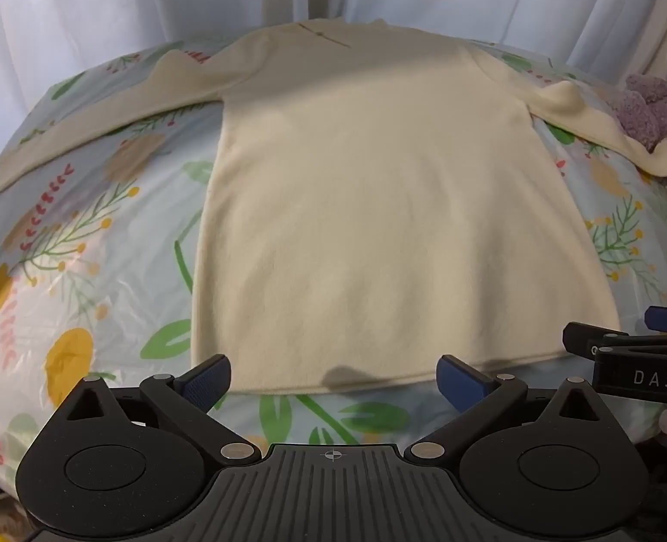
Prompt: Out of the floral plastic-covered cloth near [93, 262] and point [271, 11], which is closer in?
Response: floral plastic-covered cloth near [93, 262]

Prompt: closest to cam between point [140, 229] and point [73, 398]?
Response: point [73, 398]

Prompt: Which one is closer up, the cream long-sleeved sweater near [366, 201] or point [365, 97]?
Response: cream long-sleeved sweater near [366, 201]

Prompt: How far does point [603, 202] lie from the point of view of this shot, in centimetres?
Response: 28.7

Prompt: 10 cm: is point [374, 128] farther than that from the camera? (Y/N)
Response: Y

